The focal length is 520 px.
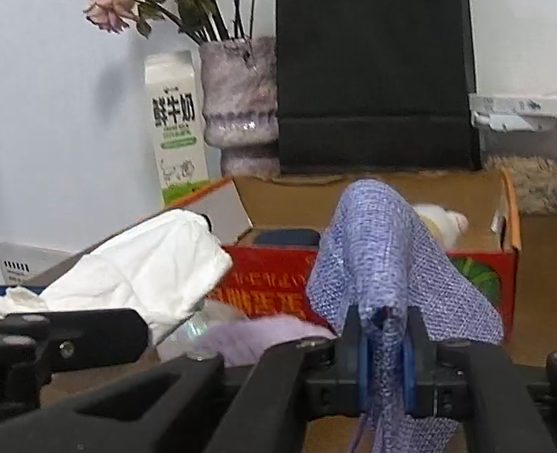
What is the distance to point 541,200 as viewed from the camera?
559 mm

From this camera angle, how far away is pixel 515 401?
0.226ft

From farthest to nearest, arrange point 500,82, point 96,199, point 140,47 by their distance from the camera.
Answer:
point 96,199, point 140,47, point 500,82

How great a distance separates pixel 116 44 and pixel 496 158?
71.3cm

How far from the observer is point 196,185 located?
2.390ft

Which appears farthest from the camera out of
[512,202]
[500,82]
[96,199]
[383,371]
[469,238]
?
[96,199]

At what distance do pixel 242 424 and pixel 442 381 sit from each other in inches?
1.55

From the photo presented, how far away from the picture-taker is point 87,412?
0.075 m

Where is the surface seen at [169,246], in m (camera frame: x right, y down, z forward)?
(-0.044, 0.008, 0.206)

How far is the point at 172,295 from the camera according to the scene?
19.4 centimetres

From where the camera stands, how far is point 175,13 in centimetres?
71.3

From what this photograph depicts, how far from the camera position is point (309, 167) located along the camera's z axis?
678mm

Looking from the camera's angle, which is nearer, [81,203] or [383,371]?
[383,371]

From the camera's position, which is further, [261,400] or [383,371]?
[383,371]

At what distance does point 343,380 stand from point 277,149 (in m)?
0.641

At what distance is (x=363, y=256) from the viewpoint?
133 mm

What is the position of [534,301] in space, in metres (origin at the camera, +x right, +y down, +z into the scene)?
(0.204, 0.063, 0.378)

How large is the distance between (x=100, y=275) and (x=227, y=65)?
52.6cm

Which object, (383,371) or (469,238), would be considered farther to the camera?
(469,238)

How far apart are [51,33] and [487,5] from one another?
867 mm

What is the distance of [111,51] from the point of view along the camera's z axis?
0.914 m

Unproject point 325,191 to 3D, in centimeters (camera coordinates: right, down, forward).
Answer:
(5.4, -4.0, 58.7)
